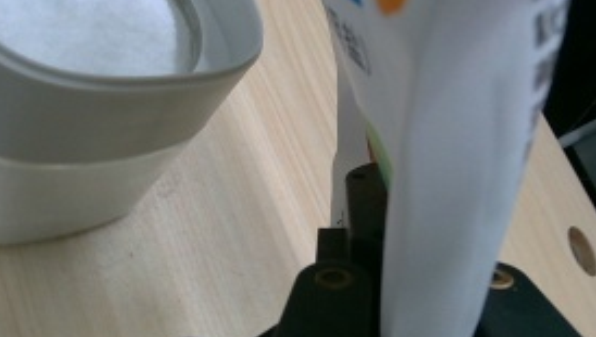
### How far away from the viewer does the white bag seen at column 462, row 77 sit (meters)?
around 0.045 meters

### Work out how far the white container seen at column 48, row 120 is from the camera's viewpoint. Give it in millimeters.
around 105 millimeters

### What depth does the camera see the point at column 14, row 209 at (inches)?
around 5.7 inches

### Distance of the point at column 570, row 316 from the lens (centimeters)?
around 35.6 centimeters

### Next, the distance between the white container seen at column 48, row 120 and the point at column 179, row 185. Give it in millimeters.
around 112 millimeters

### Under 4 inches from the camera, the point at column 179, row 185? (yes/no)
no

